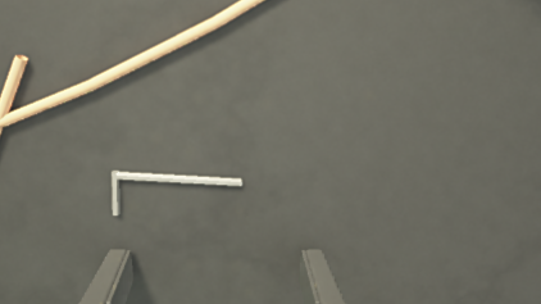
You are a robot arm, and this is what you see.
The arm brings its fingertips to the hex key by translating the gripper 0.8 inches left, 1.7 inches up and 0.0 inches forward.
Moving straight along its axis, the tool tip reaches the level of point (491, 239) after 0.2 inches.
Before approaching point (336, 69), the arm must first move 1.9 inches right and 3.5 inches up.
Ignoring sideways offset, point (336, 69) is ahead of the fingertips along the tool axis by 0.2 inches.
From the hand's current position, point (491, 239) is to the right.
